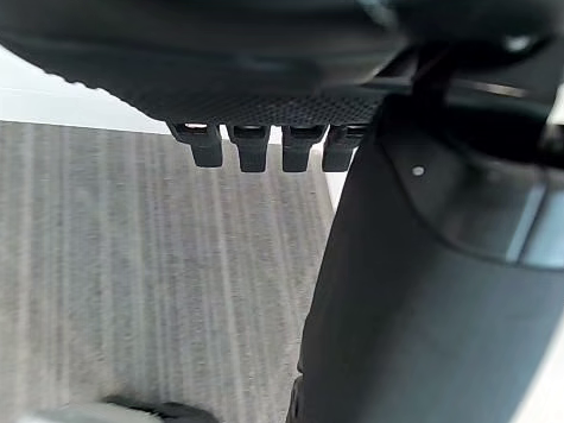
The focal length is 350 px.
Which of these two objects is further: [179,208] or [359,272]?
[179,208]

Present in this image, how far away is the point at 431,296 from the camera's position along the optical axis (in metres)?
0.050

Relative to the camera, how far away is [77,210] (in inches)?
22.72

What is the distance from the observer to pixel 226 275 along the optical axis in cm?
64.8

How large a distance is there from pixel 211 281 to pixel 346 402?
1.952 ft

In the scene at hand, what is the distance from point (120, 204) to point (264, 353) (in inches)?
14.43

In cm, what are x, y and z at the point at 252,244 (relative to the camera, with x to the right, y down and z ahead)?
(-6.0, 6.5, 69.0)

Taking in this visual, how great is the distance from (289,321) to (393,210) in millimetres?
653

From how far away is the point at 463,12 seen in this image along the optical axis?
0.150 feet

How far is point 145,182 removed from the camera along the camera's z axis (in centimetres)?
64.2

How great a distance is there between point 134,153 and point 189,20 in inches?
26.21

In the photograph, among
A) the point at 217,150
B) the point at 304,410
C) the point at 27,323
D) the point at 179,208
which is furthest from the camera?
the point at 179,208

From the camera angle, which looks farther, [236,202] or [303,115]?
[236,202]

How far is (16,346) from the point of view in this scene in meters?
0.485

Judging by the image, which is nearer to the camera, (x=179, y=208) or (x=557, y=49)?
(x=557, y=49)

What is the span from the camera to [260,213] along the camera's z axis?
720 millimetres

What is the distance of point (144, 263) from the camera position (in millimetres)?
594

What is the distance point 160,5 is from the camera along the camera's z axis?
45mm

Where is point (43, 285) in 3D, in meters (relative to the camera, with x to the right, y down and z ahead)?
(-0.361, 0.112, 0.522)

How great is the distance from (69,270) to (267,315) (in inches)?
13.47

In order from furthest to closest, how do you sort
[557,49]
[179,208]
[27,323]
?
1. [179,208]
2. [27,323]
3. [557,49]

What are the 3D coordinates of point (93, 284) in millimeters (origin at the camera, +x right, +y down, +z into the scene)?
(-301, 116, 551)

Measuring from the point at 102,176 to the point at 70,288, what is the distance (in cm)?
19.6
